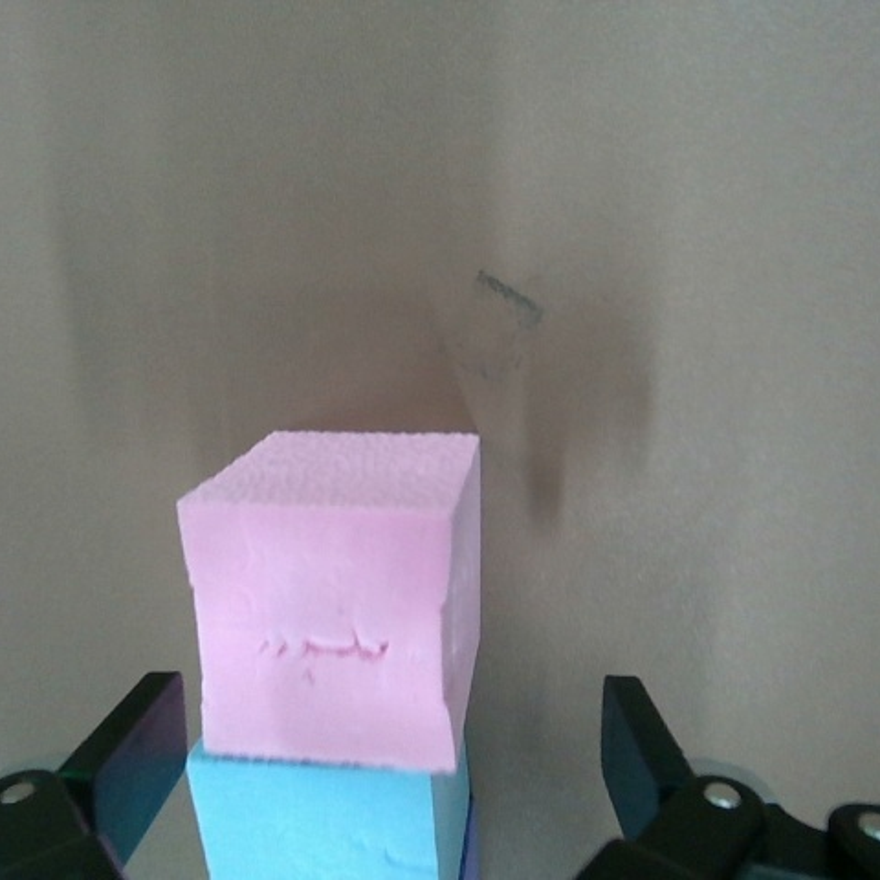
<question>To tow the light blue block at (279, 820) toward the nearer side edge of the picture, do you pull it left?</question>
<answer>yes</answer>
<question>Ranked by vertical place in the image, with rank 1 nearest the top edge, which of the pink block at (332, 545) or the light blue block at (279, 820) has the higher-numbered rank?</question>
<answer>the light blue block</answer>
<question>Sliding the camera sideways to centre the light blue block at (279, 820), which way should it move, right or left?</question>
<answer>left</answer>
